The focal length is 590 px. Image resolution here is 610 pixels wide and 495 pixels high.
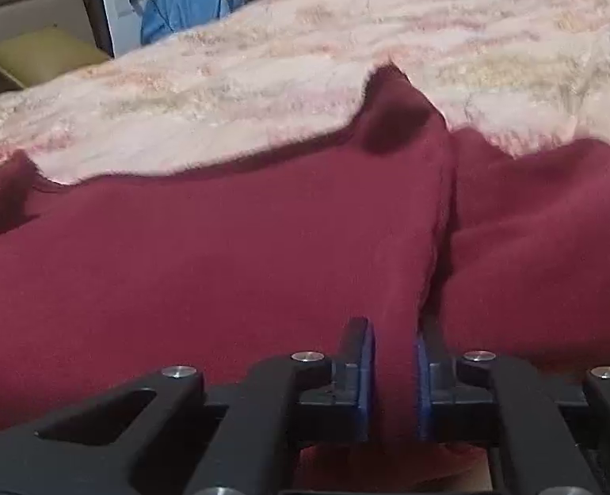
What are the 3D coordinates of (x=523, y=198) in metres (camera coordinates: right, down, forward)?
(0.082, -0.018, 0.213)

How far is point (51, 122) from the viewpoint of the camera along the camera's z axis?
0.83 meters

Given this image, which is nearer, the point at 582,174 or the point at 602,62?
the point at 582,174

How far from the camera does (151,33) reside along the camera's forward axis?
2793mm

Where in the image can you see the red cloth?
[229,246]

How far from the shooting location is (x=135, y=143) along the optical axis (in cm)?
61.8

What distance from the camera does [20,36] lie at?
186.7 centimetres

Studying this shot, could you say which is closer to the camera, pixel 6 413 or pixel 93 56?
pixel 6 413

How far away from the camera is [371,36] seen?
107.4 centimetres

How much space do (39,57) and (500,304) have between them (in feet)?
6.62

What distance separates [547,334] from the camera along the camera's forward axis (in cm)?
15.1

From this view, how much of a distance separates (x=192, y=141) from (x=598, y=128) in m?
0.38

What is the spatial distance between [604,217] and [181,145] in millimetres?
472

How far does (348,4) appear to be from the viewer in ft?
5.15

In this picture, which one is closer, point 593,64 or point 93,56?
point 593,64

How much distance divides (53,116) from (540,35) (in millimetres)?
728

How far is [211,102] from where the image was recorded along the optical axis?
0.73 metres

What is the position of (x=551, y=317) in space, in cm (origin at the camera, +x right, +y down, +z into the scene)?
(6.7, 2.0, 15.3)
